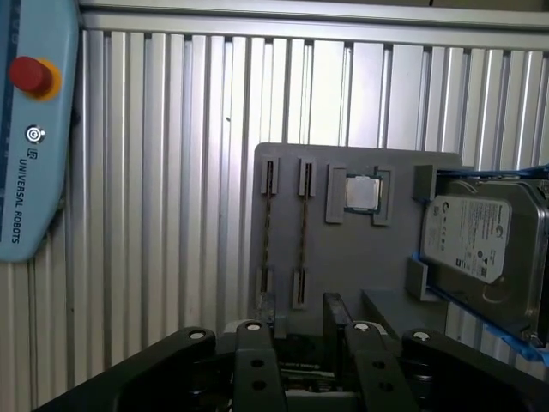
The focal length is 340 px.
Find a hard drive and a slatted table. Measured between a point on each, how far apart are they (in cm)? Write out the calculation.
Hard drive: pixel (482, 240), depth ≈ 24.5 cm
Slatted table: pixel (171, 215), depth ≈ 34.6 cm
Offset in the image plane ≈ 25.7 cm
Depth offset = 34.6 - 24.5 = 10.1 cm
Straight-line distance = sqrt(offset in the image plane^2 + depth offset^2) = sqrt(25.7^2 + 10.1^2) = 27.6 cm
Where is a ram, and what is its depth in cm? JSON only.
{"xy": [302, 230], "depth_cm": 33.8}
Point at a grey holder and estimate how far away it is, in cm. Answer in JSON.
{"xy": [343, 257], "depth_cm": 34.3}
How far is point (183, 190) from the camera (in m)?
0.344
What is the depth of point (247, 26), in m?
0.328
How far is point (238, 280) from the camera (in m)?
0.353
